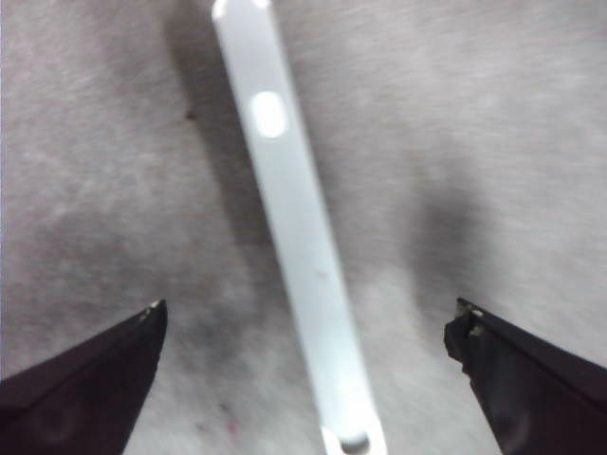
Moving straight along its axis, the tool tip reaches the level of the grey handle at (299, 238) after 1.2 inches.
